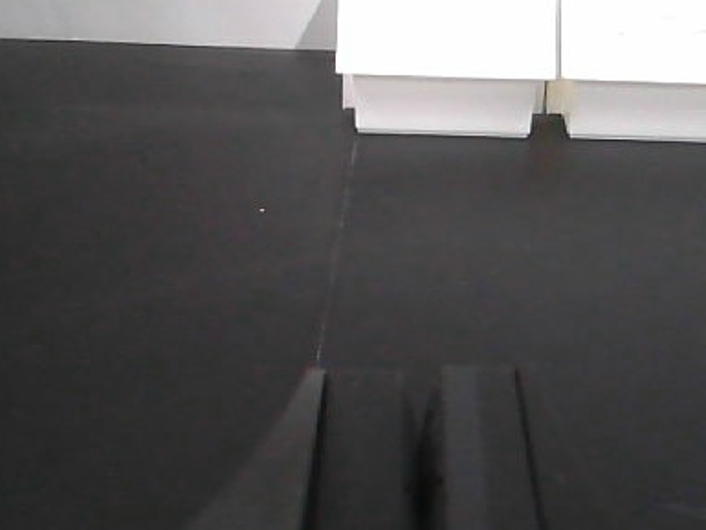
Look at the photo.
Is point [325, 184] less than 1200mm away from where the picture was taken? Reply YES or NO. YES
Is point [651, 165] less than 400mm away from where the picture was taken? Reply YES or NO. NO
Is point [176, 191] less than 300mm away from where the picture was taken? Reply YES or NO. NO
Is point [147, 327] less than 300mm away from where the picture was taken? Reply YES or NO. NO
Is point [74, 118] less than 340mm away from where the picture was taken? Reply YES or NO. NO
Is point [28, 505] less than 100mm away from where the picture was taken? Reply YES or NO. NO
